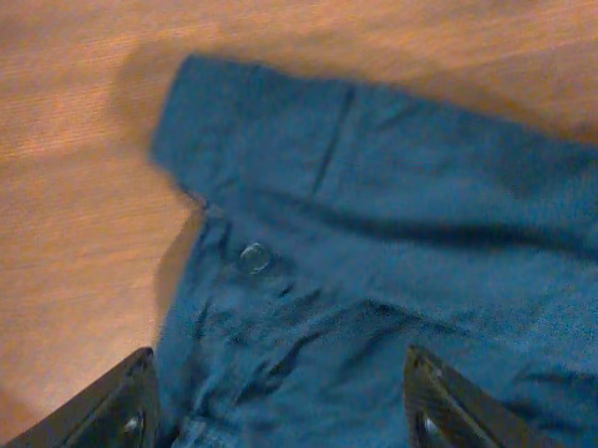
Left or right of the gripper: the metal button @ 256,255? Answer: Left.
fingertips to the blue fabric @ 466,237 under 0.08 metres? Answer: No.
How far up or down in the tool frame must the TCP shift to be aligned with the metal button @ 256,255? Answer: 60 millimetres down.
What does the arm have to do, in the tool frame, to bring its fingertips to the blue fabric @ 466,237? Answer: 109 millimetres right, 40 millimetres down and 143 millimetres forward.
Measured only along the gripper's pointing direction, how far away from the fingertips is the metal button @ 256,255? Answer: 153 millimetres.
